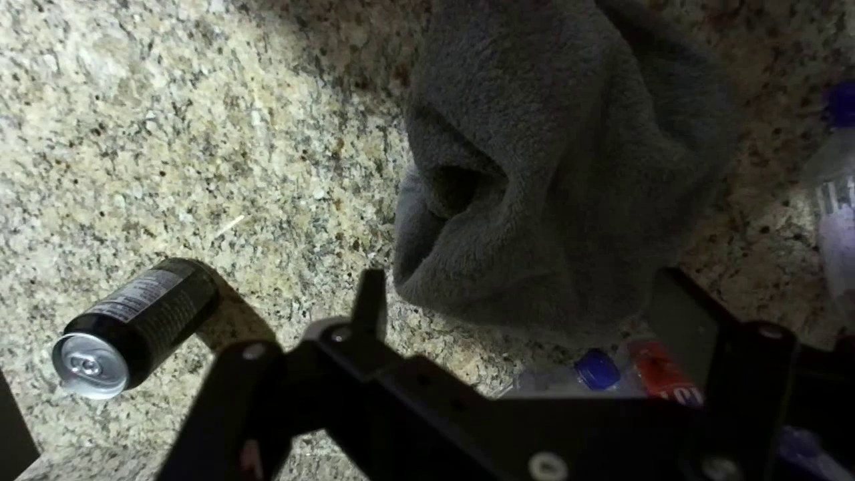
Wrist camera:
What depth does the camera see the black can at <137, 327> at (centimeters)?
About 34 centimeters from the camera.
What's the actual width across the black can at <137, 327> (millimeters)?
Best guess: 63 millimeters.
